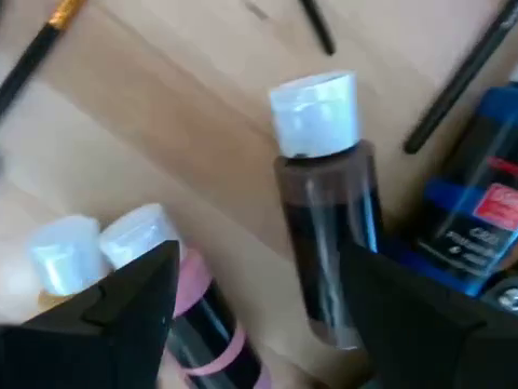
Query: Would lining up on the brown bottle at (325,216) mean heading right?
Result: yes
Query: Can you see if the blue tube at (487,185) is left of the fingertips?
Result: no
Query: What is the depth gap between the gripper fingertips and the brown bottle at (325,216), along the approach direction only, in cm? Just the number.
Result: 1.0
